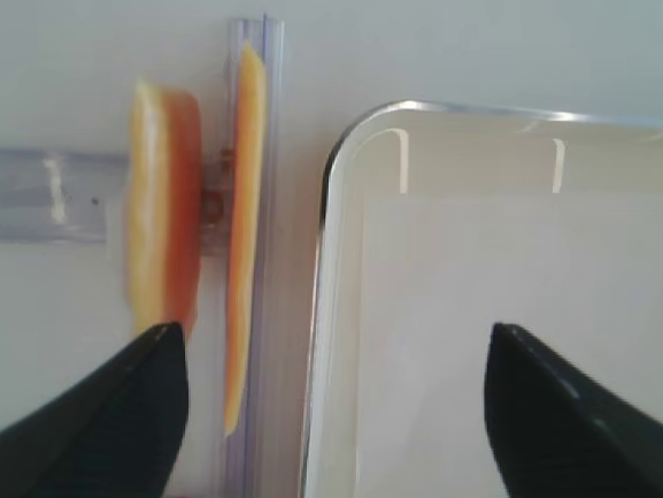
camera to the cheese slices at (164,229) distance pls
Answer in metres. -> about 0.128 m
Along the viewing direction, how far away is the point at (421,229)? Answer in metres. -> about 0.232 m
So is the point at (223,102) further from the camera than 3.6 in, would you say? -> yes
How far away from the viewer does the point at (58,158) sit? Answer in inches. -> about 8.2 in
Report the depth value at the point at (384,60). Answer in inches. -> about 8.2 in
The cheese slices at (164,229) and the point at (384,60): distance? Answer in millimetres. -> about 119 mm
